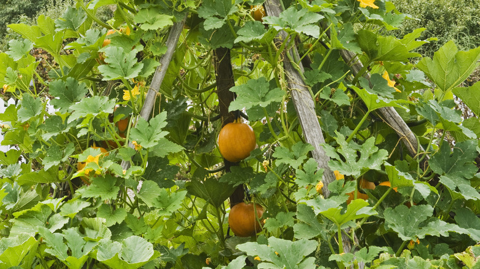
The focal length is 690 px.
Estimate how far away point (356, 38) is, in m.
3.204
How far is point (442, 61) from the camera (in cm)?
322.0
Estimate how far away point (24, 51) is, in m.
3.310
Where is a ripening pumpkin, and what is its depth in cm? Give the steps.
Location: (236, 141)
Edges: (229, 161), (244, 123)
Size in the image = √((244 - 229)² + (161 - 123)²) = 41 px
Real size ≈ 20.8 cm
Distance = focal length × real size / size in the image = 690 × 20.8 / 41 = 350.0 cm
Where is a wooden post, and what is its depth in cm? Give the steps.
Location: (224, 104)
Edges: (221, 48), (236, 204)
Size in the image = √((236 - 221)² + (204 - 48)²) = 157 px
Real size ≈ 86.0 cm
Distance = focal length × real size / size in the image = 690 × 86.0 / 157 = 378.0 cm
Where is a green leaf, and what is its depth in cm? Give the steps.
Location: (417, 222)
Edges: (384, 217), (468, 231)
Size in the image = √((468 - 384)² + (231 - 217)²) = 85 px
Real size ≈ 35.1 cm
Distance = focal length × real size / size in the image = 690 × 35.1 / 85 = 284.9 cm
